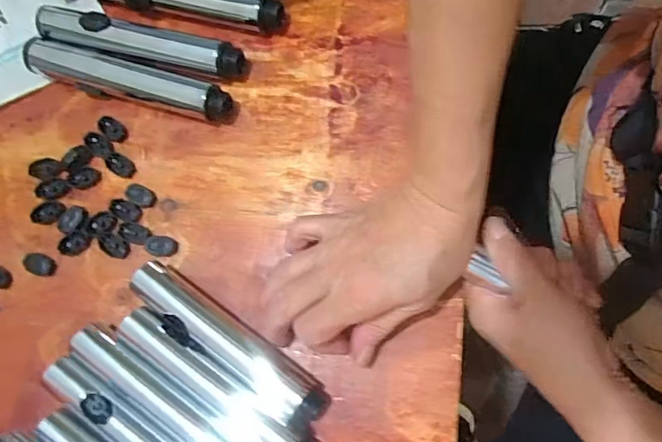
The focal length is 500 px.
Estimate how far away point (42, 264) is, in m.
0.359
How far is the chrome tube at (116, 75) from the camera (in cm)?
37.2
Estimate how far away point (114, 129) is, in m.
0.369
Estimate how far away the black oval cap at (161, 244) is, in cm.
35.4
